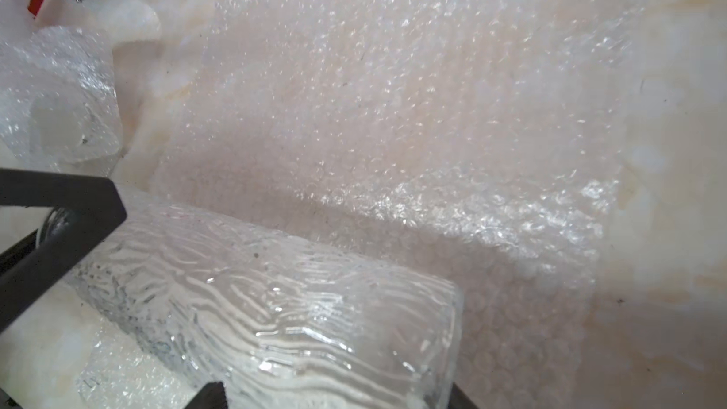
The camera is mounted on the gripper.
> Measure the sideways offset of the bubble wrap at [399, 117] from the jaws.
1.9 in to the right, approximately.
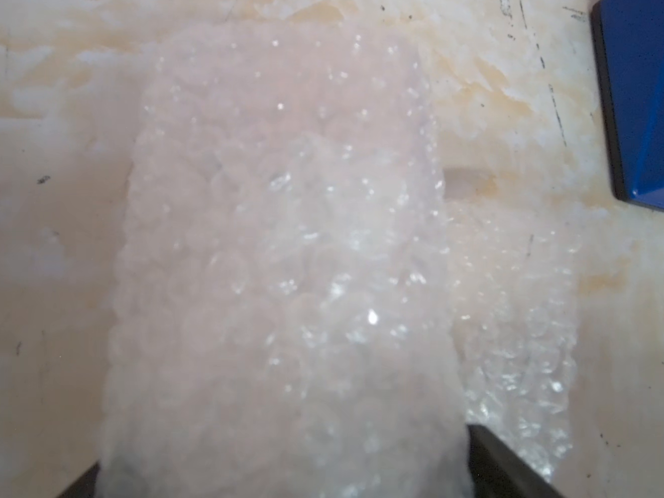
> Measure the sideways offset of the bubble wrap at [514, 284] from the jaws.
4.4 in to the right, approximately.
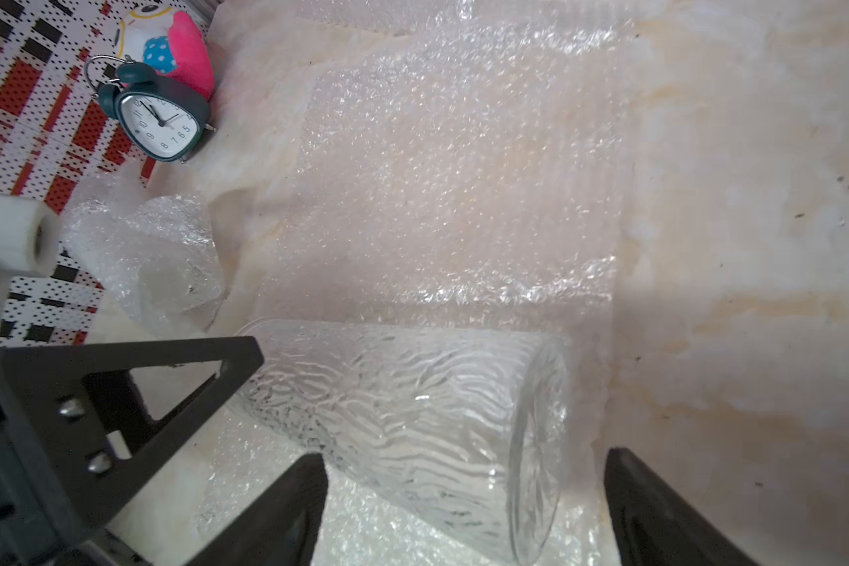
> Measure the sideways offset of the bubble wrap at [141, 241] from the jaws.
13.0 in to the left, approximately.
